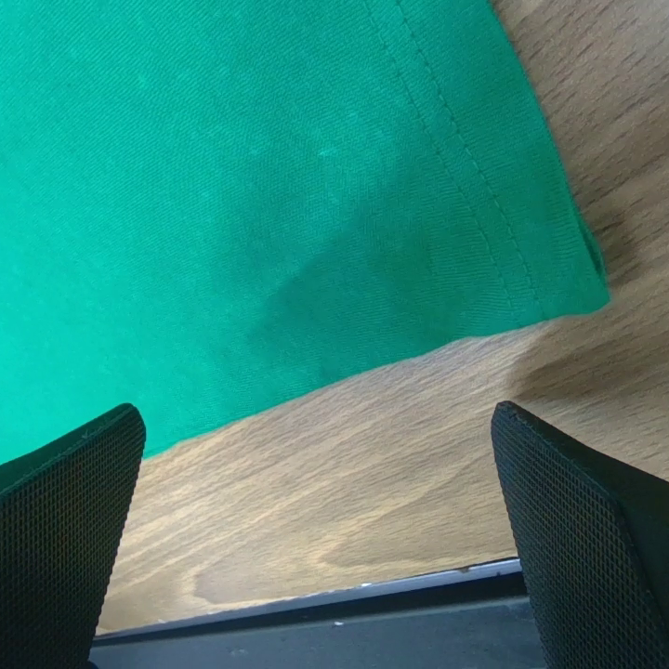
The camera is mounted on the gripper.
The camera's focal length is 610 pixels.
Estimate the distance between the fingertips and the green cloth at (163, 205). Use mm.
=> 72 millimetres.
